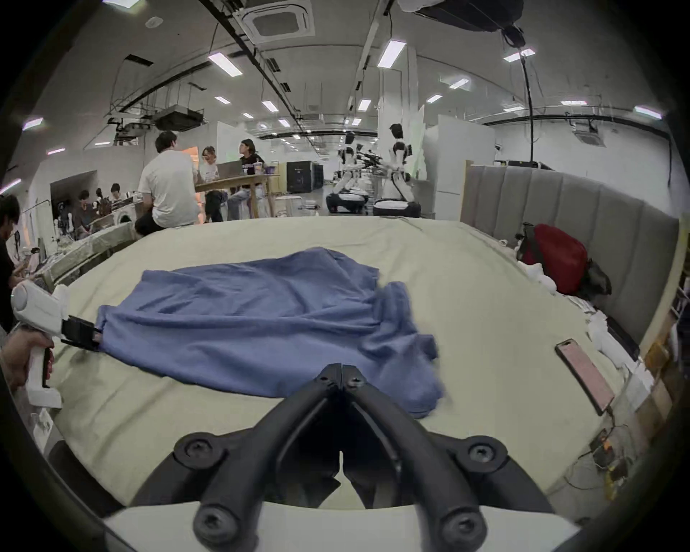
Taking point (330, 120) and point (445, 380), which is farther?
point (330, 120)

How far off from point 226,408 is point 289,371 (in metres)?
0.084

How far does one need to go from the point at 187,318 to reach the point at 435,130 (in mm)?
3544

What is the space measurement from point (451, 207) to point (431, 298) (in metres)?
3.020

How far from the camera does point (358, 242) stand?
637 mm

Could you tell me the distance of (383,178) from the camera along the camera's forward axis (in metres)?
3.383

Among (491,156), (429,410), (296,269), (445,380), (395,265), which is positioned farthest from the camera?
(491,156)

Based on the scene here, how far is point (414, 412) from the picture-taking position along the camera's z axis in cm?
16.9

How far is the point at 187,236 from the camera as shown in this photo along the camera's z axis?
0.781m

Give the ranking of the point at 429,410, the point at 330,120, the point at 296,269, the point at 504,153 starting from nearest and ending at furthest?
the point at 429,410 → the point at 296,269 → the point at 504,153 → the point at 330,120

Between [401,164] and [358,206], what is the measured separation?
1.234 meters

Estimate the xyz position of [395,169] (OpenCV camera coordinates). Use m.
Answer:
(0.697, -1.480, 2.525)

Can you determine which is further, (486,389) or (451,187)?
(451,187)

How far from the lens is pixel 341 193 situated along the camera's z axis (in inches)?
143.10

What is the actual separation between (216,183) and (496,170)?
2088 mm

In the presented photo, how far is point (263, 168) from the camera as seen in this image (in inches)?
78.29

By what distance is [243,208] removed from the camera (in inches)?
96.60

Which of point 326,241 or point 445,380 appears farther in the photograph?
point 326,241

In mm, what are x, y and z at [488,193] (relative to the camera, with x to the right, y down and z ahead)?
(689, -398, 774)

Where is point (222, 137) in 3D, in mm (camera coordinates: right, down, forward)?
(-4027, -4571, 4923)

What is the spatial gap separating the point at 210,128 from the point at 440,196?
7.021m

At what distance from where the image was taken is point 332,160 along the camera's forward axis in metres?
6.739

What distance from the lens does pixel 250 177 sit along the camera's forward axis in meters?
1.582
